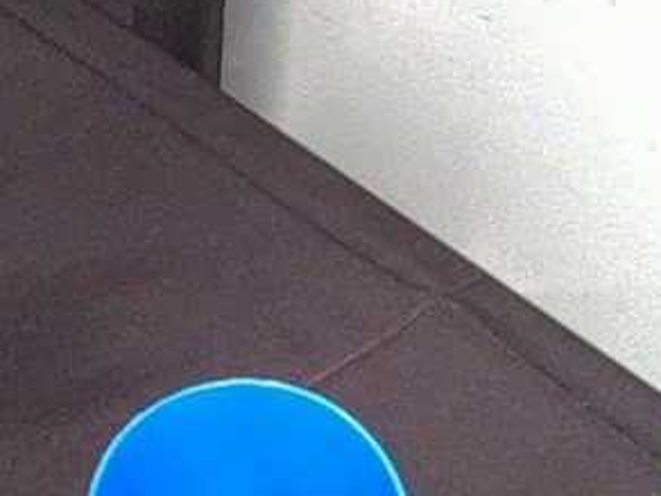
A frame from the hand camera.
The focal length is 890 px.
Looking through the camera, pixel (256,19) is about 0.99 metres away.
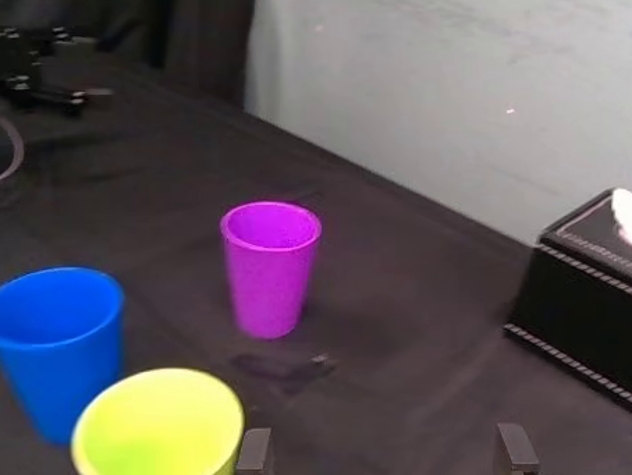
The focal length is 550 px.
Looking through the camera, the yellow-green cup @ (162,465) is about 0.26 metres away.
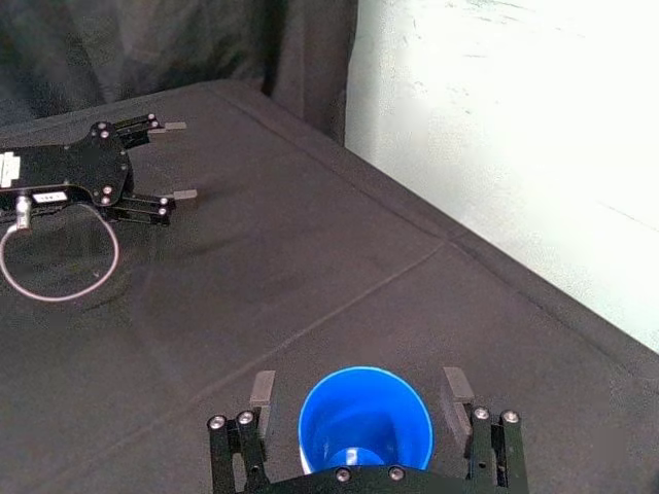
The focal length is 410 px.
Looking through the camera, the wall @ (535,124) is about 0.62 metres away.
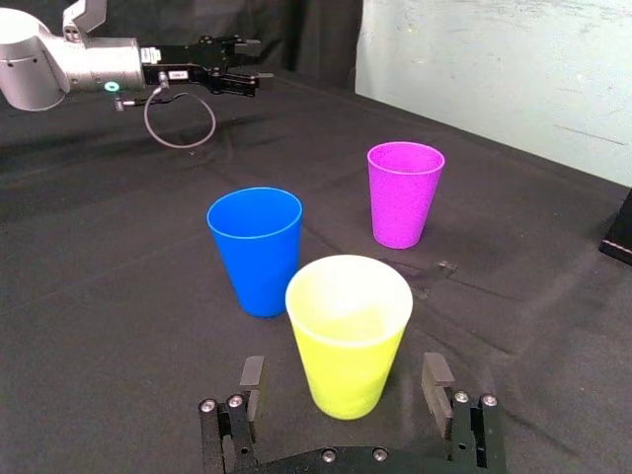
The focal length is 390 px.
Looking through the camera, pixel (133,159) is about 0.52 metres away.
